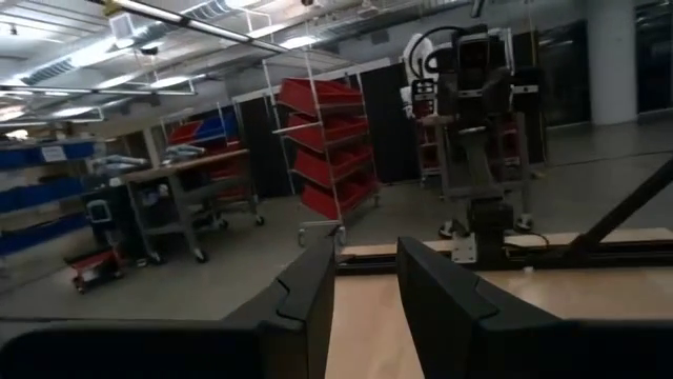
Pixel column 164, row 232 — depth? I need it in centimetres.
It's 367.9cm away.
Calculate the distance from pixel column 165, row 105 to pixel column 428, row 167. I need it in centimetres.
That's roughly 437.7cm.
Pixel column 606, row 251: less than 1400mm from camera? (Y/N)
Y
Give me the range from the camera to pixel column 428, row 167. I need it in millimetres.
About 4275mm.
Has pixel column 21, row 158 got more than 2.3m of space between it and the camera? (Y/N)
Y
